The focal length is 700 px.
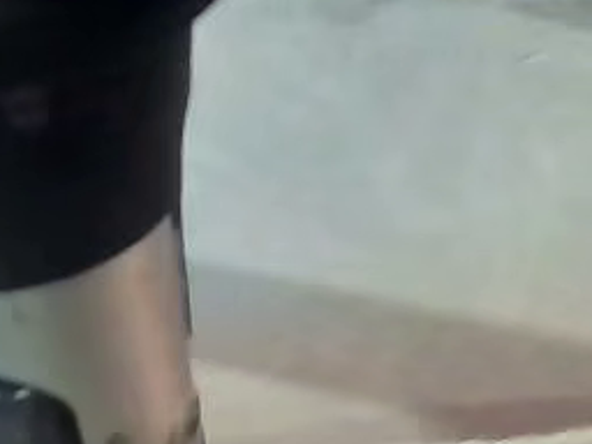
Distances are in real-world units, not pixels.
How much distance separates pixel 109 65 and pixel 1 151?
0.033 ft

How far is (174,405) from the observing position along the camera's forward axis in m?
0.076

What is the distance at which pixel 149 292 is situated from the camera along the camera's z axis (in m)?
0.066

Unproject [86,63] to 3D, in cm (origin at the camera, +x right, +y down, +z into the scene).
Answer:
(-1.5, -1.1, 4.8)

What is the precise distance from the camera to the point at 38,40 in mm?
46

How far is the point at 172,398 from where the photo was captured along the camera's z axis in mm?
75

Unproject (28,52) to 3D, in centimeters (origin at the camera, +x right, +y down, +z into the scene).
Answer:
(-1.8, -1.2, 4.6)

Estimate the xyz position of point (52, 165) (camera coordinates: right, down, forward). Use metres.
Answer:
(-0.019, -0.004, 0.052)

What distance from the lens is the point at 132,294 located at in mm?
64

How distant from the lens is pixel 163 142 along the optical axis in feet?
0.195

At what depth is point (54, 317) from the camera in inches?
2.42

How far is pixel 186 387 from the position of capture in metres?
0.078

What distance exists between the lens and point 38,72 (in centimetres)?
4.7
